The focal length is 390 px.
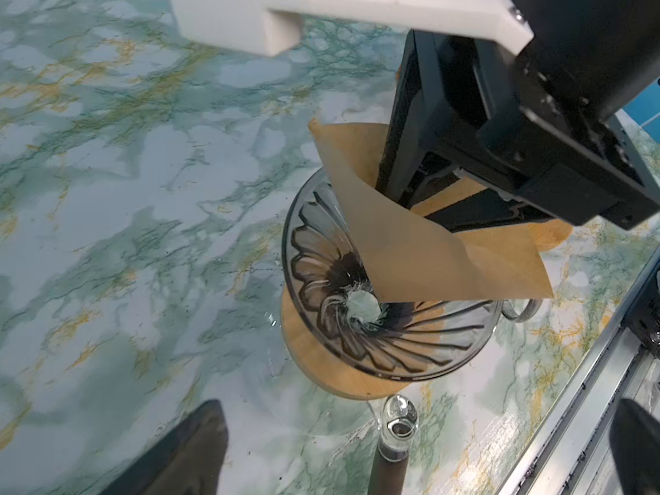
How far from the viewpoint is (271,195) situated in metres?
0.405

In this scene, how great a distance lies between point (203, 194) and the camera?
1.295ft

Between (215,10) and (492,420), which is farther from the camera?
(492,420)

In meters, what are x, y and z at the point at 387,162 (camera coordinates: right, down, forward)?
(0.025, -0.034, 0.164)

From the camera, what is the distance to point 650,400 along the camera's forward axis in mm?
371

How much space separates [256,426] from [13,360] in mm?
161

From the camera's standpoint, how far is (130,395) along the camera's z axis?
0.322 metres

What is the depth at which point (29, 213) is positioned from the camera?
14.32 inches

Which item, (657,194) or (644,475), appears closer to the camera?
(644,475)

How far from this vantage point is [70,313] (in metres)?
0.339

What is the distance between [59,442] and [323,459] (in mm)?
166

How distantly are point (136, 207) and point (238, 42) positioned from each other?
0.310 m

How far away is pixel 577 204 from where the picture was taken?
0.104 m

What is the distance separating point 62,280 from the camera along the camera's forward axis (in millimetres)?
347

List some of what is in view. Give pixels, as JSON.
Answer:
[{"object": "coffee filter", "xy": [437, 257]}]

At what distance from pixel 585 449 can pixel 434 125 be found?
1.238ft

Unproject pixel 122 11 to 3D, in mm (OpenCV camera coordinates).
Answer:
(-225, -250, 472)

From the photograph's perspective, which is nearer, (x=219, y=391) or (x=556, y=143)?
(x=556, y=143)
